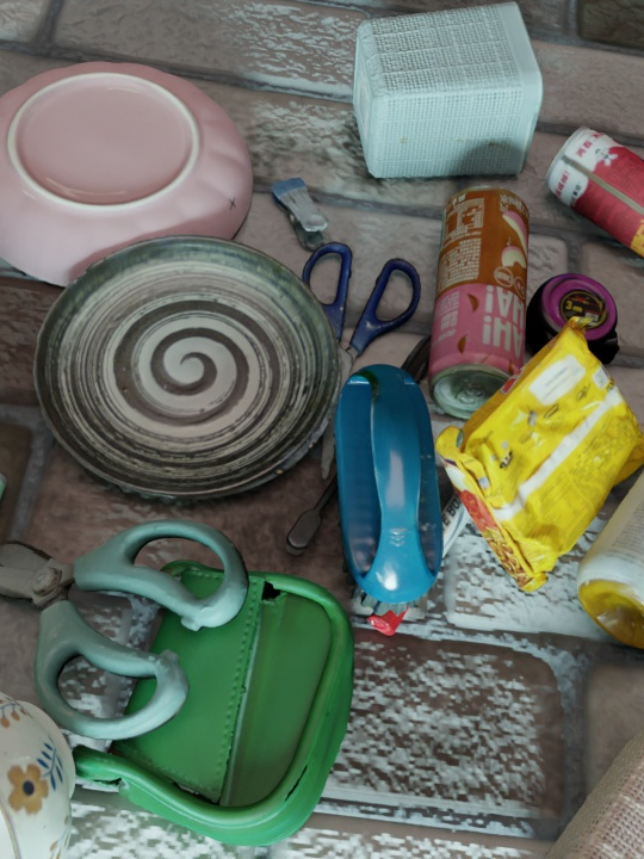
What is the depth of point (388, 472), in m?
0.564
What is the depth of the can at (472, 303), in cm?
68.6
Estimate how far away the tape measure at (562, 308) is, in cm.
69.7
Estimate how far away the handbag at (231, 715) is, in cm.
54.3
